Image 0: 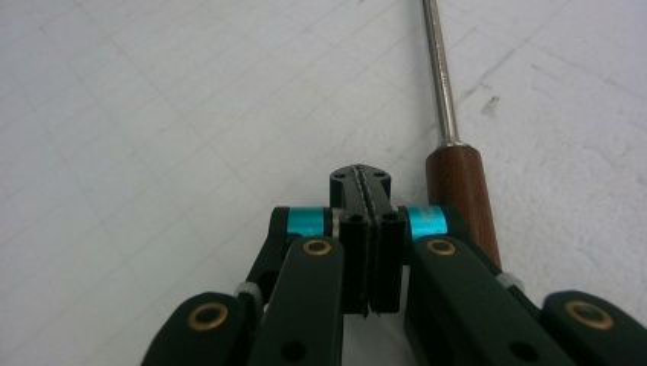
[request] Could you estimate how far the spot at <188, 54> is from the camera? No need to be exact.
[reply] 16 cm
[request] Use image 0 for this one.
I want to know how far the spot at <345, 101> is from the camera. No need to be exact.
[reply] 13 cm
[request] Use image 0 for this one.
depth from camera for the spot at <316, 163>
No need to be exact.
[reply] 12 cm
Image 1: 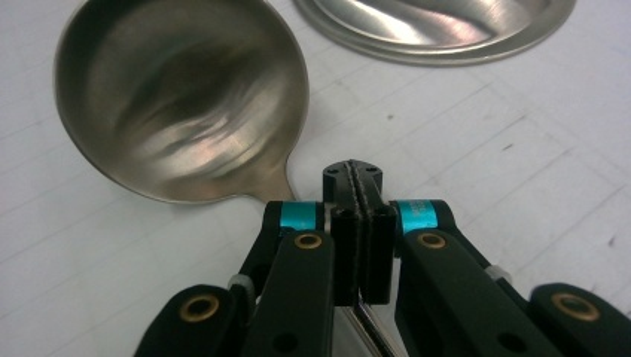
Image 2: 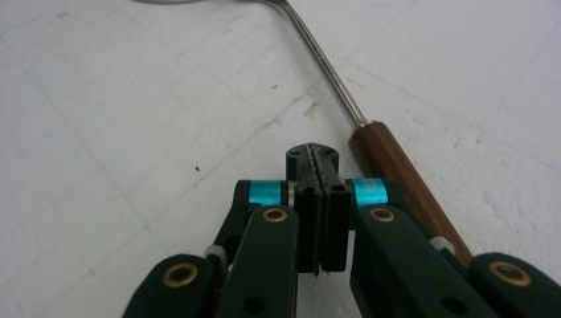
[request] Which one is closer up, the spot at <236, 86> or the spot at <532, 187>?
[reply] The spot at <532, 187>
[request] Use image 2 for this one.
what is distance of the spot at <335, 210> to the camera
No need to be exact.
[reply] 7 cm
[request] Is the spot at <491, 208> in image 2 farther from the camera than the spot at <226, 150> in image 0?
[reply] Nope
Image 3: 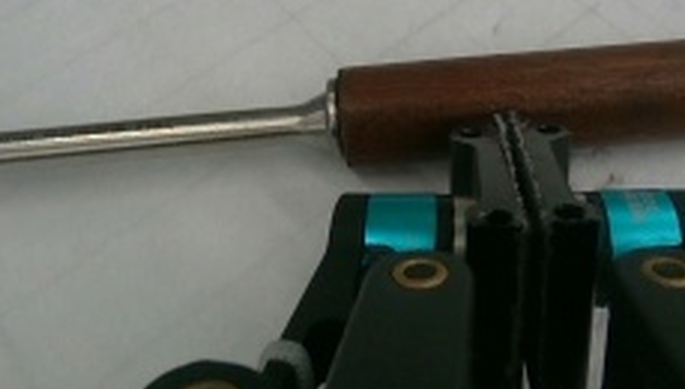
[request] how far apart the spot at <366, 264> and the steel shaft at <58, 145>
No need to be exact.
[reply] 7 cm
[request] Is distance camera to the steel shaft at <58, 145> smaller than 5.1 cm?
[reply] Nope
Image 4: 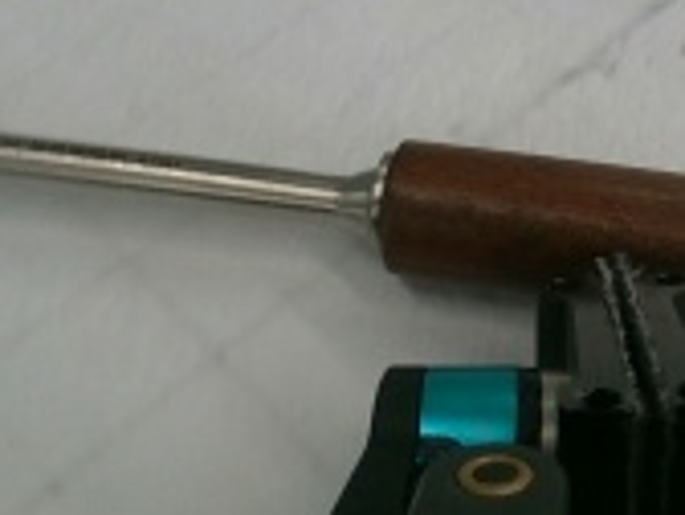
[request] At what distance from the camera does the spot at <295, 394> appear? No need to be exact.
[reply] 11 cm
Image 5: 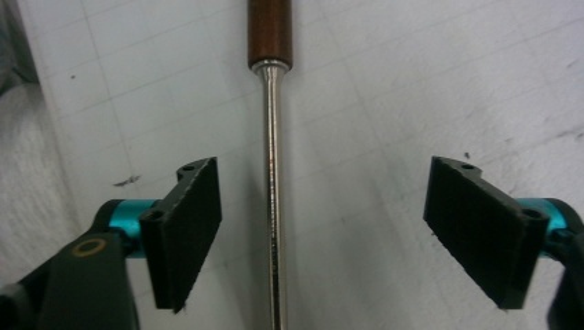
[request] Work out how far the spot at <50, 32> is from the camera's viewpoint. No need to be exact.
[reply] 13 cm
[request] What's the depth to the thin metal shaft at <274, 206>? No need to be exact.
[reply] 11 cm
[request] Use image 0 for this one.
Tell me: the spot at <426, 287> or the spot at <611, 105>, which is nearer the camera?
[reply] The spot at <426, 287>
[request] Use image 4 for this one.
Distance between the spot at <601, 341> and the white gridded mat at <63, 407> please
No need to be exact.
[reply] 7 cm
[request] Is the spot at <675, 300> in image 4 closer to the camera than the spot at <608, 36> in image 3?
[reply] Yep
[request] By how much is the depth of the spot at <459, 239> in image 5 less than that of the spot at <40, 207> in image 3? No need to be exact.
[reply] 4 cm
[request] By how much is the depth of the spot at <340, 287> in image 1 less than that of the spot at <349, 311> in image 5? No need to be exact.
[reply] 3 cm
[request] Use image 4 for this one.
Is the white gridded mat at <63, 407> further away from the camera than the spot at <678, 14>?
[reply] Nope
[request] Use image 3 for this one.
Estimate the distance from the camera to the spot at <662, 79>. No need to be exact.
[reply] 10 cm
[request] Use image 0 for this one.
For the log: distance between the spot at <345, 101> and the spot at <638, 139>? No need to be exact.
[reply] 10 cm
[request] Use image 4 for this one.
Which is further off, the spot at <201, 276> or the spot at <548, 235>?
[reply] The spot at <201, 276>
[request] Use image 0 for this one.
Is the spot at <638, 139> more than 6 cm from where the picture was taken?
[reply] Yep
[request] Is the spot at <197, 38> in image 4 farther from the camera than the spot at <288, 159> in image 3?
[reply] Yep
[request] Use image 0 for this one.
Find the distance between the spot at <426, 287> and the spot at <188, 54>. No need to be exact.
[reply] 15 cm
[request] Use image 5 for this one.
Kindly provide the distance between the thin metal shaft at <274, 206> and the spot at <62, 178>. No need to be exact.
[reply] 15 cm
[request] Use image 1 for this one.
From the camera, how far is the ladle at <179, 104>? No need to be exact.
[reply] 10 cm
